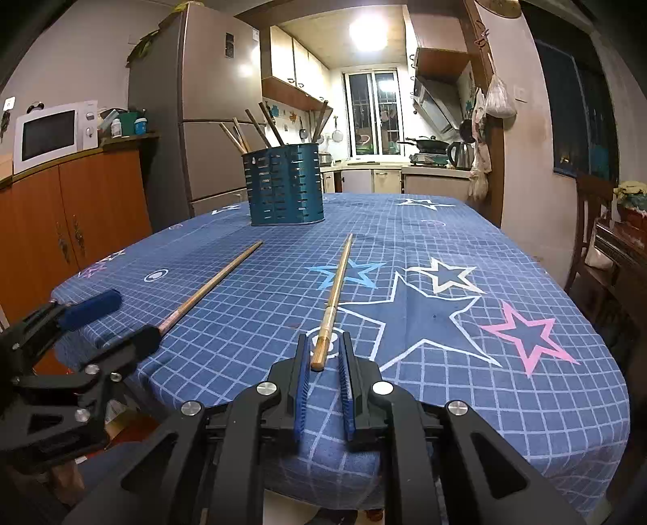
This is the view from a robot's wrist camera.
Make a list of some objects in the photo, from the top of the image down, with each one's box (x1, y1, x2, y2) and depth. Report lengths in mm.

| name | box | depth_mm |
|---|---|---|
| range hood | [413, 76, 462, 142] | 1557 |
| black frying pan | [398, 136, 449, 154] | 1772 |
| electric kettle | [447, 142, 474, 170] | 1352 |
| teal plastic utensil basket | [243, 143, 324, 226] | 401 |
| gas stove | [409, 153, 448, 168] | 1747 |
| wooden chopstick | [311, 233, 353, 372] | 123 |
| wooden chopstick | [158, 240, 263, 337] | 160 |

